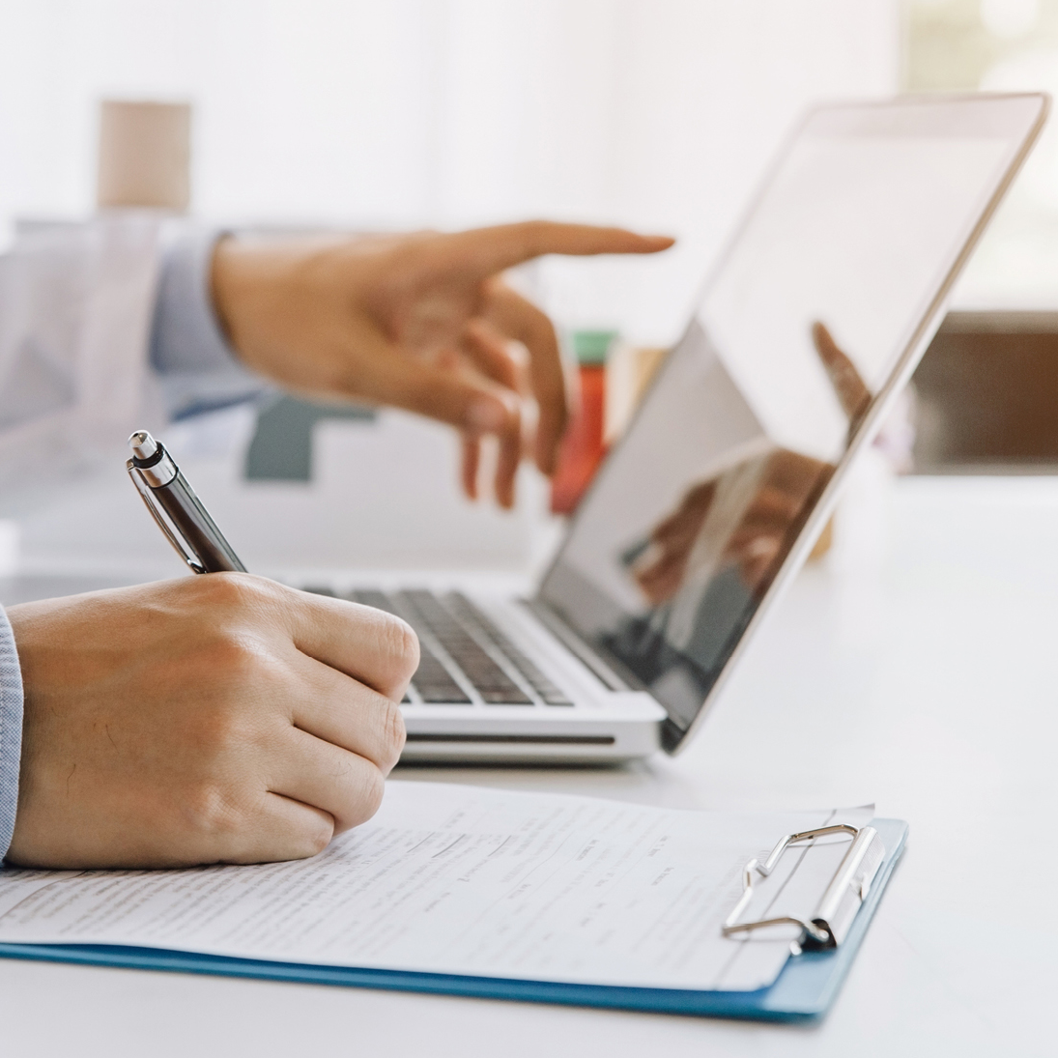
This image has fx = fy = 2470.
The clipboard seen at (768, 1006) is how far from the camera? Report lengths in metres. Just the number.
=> 0.476
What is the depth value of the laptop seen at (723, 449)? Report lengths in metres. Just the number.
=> 0.773
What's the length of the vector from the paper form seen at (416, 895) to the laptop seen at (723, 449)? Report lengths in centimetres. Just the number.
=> 28.2
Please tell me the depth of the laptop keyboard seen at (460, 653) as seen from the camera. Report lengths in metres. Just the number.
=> 0.735
